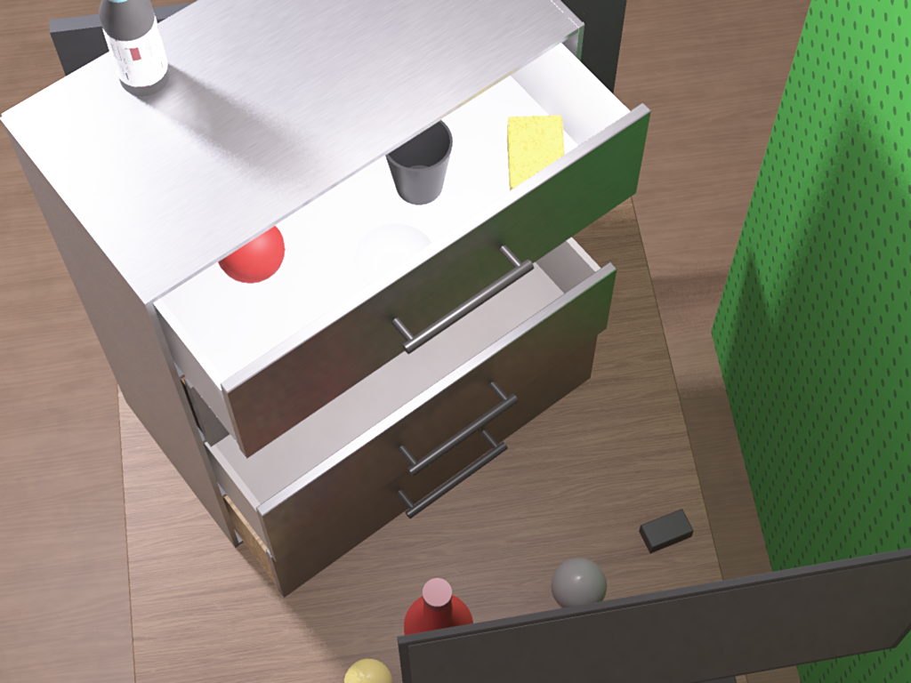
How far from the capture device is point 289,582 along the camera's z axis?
1.894 meters

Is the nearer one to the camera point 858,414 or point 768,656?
point 768,656

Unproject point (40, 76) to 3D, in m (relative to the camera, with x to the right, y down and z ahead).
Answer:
(-0.794, -0.508, 3.036)

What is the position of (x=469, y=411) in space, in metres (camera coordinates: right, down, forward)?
(0.016, 0.080, 1.817)

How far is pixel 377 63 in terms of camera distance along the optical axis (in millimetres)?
1518

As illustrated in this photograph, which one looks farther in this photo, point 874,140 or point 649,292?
point 649,292

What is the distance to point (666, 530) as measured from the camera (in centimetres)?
194.4

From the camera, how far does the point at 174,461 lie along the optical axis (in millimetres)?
1964

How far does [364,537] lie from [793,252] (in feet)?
2.421

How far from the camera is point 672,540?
1941 mm

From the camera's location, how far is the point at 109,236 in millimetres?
1431

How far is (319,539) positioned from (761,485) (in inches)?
38.40

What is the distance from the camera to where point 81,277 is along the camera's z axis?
1679 millimetres

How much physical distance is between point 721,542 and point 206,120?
1405 millimetres

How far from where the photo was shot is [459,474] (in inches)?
75.24

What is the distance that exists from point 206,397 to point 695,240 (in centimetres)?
153.5

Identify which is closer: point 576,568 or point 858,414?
point 576,568

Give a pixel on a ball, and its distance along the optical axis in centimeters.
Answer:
[578, 582], 187.0 centimeters
